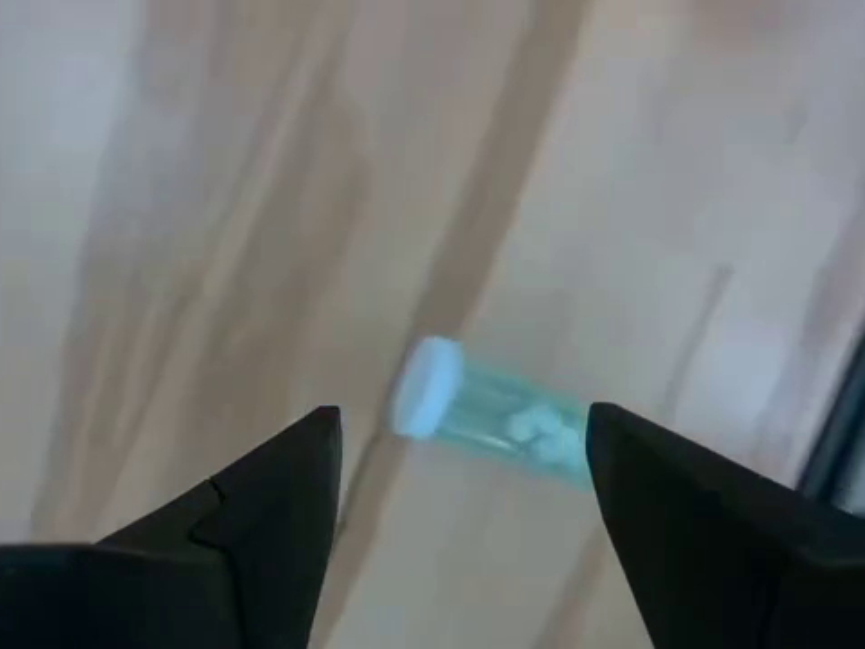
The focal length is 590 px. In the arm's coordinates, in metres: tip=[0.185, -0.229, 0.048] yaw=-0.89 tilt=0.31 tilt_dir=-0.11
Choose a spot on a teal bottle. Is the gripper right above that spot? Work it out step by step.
Teal bottle: pixel (494, 410)
Spot straight below the gripper: (403, 371)
Offset right in the image ≈ 0.024 m
Offset up in the image ≈ -0.010 m
Image right, in the arm's axes = (cos(yaw), sin(yaw)) = (cos(-0.89), sin(-0.89)) = (0.629, -0.777)
Image up, in the arm's axes = (-sin(yaw), cos(yaw)) = (0.777, 0.629)
Move = offset right · image right + offset up · image up = 0.024 · (0.629, -0.777) + (-0.010) · (0.777, 0.629) = (0.007, -0.025) m
New position = tip + move = (0.185, -0.229) + (0.007, -0.025) = (0.192, -0.254) m
Distance to move = √(0.007² + (-0.025)²) = 0.026 m
Lined up (within 0.02 m)? 0.026 ≥ 0.02, so no
